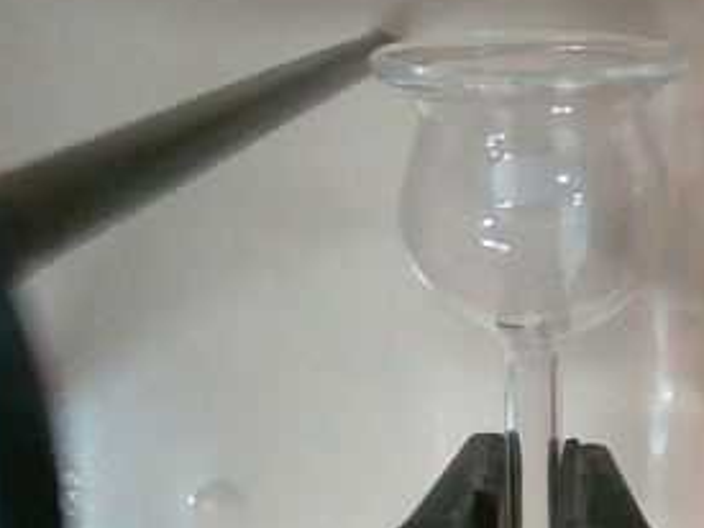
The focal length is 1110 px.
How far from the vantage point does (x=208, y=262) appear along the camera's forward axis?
0.186m

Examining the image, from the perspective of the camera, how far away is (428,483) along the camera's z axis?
0.196 metres

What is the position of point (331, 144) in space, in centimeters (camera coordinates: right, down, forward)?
(-0.2, -1.9, 18.1)

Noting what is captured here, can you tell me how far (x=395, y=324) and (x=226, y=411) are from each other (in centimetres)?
3.2

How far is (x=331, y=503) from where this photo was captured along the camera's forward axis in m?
0.197

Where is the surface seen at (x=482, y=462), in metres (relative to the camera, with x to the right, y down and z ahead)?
(0.016, 0.024, 0.132)

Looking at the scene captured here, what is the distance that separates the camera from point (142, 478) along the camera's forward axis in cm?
19.5

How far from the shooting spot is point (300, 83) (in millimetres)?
177

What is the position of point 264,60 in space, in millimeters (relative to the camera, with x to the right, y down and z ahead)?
(-12, -31, 178)

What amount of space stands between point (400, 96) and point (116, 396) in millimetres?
67

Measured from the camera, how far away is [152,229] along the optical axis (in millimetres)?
185

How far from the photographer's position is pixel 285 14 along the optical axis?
0.176 m

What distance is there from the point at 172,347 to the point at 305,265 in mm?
25

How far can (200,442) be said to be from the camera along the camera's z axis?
7.63 inches

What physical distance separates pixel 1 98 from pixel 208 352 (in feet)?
0.160

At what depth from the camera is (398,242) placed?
7.30 inches
